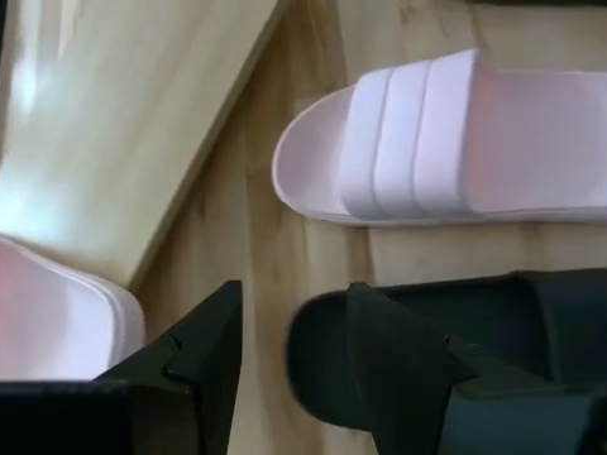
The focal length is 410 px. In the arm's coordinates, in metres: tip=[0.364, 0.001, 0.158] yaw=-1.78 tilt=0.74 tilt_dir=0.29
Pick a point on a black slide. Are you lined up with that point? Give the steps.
Black slide: pixel (570, 324)
Spot straight below the gripper: (390, 330)
Error right in the picture ≈ 0.091 m
Error up in the picture ≈ -0.001 m
Picture right, in the arm's axes = (cos(yaw), sin(yaw)) = (cos(-1.78), sin(-1.78)) = (-0.208, -0.978)
Picture up, in the arm's axes = (-sin(yaw), cos(yaw)) = (0.978, -0.208)
Move = error right × picture right + error up × picture up = 0.091 × (-0.208, -0.978) + (-0.001) × (0.978, -0.208) = (-0.020, -0.089) m
Target = tip + move = (0.364, 0.001) + (-0.020, -0.089) = (0.344, -0.088) m
Length of the move = √((-0.020)² + (-0.089)²) = 0.091 m
Lined up (within 0.02 m)? 0.091 ≥ 0.02, so no
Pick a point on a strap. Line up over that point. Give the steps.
Strap: pixel (453, 70)
Spot straight below the gripper: (390, 330)
Error right in the picture ≈ 0.054 m
Error up in the picture ≈ 0.134 m
Picture right, in the arm's axes = (cos(yaw), sin(yaw)) = (cos(-1.78), sin(-1.78)) = (-0.208, -0.978)
Picture up, in the arm's axes = (-sin(yaw), cos(yaw)) = (0.978, -0.208)
Move = error right × picture right + error up × picture up = 0.054 × (-0.208, -0.978) + 0.134 × (0.978, -0.208) = (0.120, -0.081) m
Target = tip + move = (0.364, 0.001) + (0.120, -0.081) = (0.484, -0.080) m
Length of the move = √(0.120² + (-0.081)²) = 0.145 m
Lined up to begin with (within 0.02 m)? 0.145 ≥ 0.02, so no
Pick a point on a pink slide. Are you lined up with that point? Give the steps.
Pink slide: pixel (458, 140)
Spot straight below the gripper: (390, 330)
Error right in the picture ≈ 0.051 m
Error up in the picture ≈ 0.088 m
Picture right, in the arm's axes = (cos(yaw), sin(yaw)) = (cos(-1.78), sin(-1.78)) = (-0.208, -0.978)
Picture up, in the arm's axes = (-sin(yaw), cos(yaw)) = (0.978, -0.208)
Move = error right × picture right + error up × picture up = 0.051 × (-0.208, -0.978) + 0.088 × (0.978, -0.208) = (0.075, -0.068) m
Target = tip + move = (0.364, 0.001) + (0.075, -0.068) = (0.439, -0.067) m
Length of the move = √(0.075² + (-0.068)²) = 0.101 m
Lined up (within 0.02 m)? 0.101 ≥ 0.02, so no
